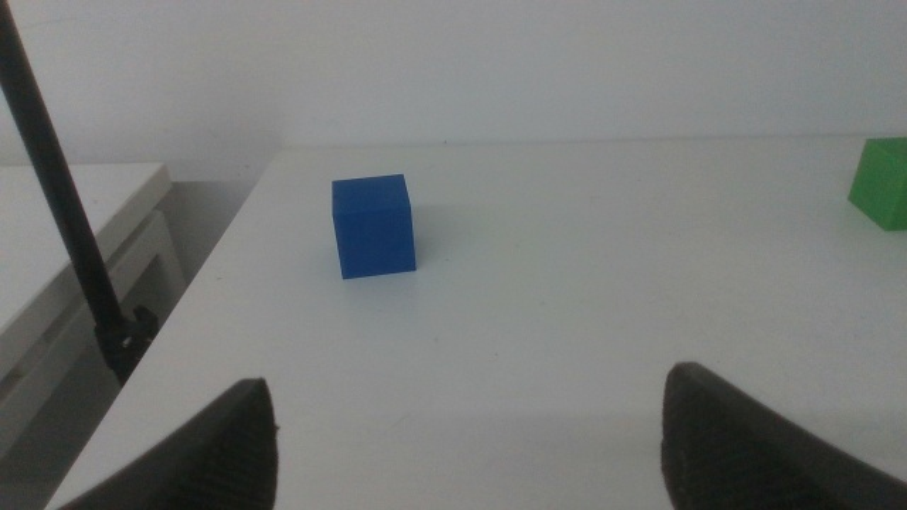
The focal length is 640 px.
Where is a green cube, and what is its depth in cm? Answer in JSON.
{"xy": [883, 180], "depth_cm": 47.2}
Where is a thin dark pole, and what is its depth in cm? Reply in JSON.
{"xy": [64, 213], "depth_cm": 44.3}
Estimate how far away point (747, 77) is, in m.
0.602
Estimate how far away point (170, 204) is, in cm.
70.7
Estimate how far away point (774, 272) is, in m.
0.433
